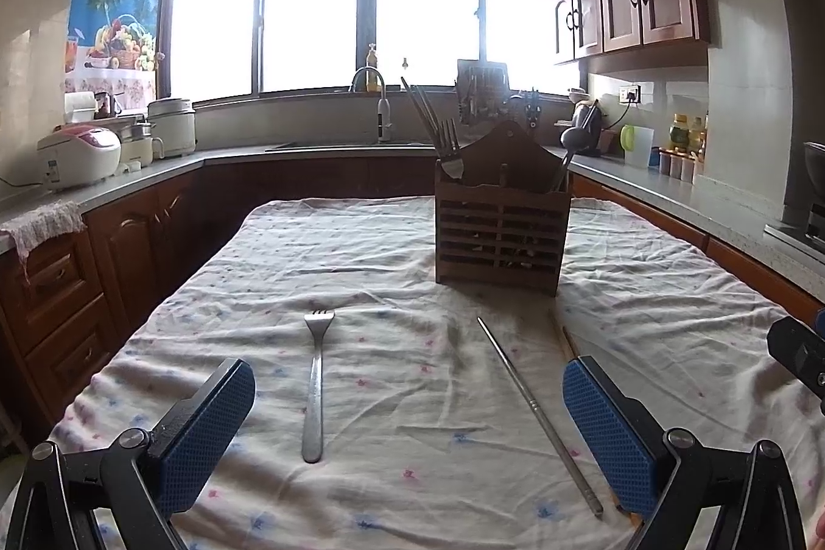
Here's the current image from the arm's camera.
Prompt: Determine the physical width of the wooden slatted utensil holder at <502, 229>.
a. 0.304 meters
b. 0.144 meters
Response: b.

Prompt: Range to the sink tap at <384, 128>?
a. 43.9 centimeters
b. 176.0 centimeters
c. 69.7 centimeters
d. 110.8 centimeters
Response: b.

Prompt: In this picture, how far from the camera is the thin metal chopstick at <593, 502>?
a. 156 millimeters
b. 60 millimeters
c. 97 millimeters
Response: a.

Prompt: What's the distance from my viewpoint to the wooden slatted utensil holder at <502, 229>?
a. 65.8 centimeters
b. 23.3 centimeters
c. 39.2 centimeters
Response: c.

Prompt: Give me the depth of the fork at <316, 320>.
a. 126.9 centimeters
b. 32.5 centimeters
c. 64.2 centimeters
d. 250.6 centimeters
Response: b.

